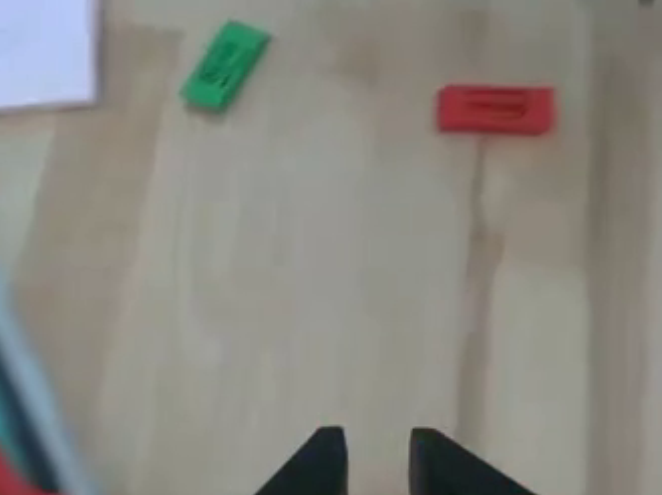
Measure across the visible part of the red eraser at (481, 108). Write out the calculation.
True span ≈ 4.9 cm
Endpoints: (437, 107), (553, 111)
Apparent span = sqrt((553 - 437)^2 + (111 - 107)^2) = 116 px
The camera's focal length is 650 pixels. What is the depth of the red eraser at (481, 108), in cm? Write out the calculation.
Depth = focal length * true span / apparent span = 650 * 4.9 / 116 = 27.5 cm
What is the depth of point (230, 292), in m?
0.265
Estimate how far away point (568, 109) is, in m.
0.283
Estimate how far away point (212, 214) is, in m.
0.276
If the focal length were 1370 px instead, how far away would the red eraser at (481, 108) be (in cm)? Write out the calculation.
Depth = focal length * true span / apparent span = 1370 * 4.9 / 116 = 57.9 cm
